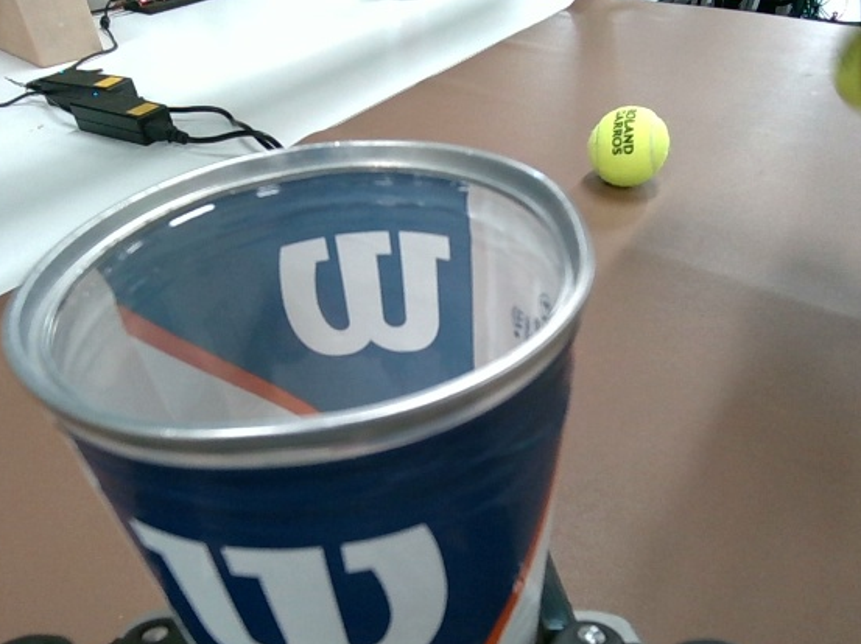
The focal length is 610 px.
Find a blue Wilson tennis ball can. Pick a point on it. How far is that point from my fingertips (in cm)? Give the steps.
Where the fingertips would meet: pixel (392, 595), depth ≈ 16.4 cm
Blue Wilson tennis ball can: pixel (298, 353), depth ≈ 14.4 cm
Forward = object depth - fingertip depth = 14.4 - 16.4 = -2.0 cm
Right of the fingertips ≈ -2.1 cm
Down from the fingertips ≈ -6.6 cm
Straight-line distance = √(forward² + right² + down²) = √((-2.0)² + (-2.1)² + (-6.6)²) = 7.2 cm
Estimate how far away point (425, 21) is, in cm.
96.4
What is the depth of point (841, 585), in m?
0.266
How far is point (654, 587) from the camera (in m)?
0.266
